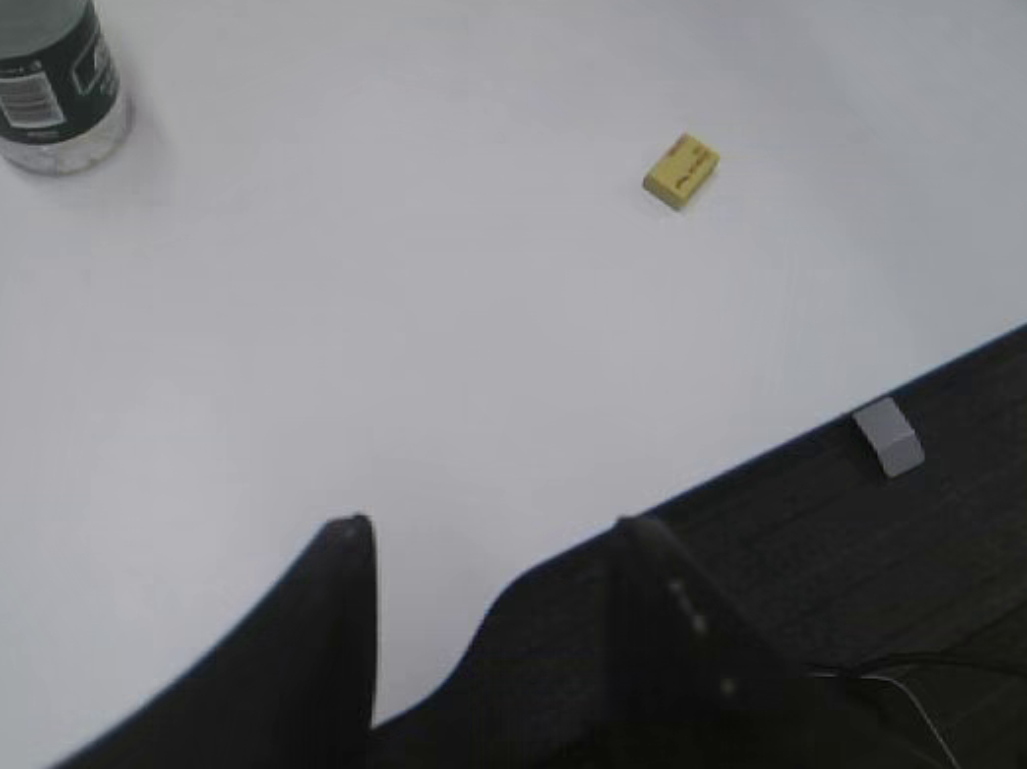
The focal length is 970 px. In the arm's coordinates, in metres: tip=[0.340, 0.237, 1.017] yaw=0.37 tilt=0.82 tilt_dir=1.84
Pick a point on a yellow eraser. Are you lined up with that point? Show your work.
Yellow eraser: pixel (685, 168)
Going straight down, the gripper lands at: (397, 717)
Gap right in the picture ≈ 0.122 m
Gap up in the picture ≈ 0.237 m
Picture right, in the arm's axes = (cos(yaw), sin(yaw)) = (cos(0.37), sin(0.37)) = (0.932, 0.362)
Picture up, in the arm's axes = (-sin(yaw), cos(yaw)) = (-0.362, 0.932)
Move = gap right × picture right + gap up × picture up = 0.122 × (0.932, 0.362) + 0.237 × (-0.362, 0.932) = (0.028, 0.265) m
Target = tip + move = (0.340, 0.237) + (0.028, 0.265) = (0.368, 0.502) m
Distance to move = √(0.028² + 0.265²) = 0.266 m
Lined up (within 0.02 m)? 0.266 ≥ 0.02, so no
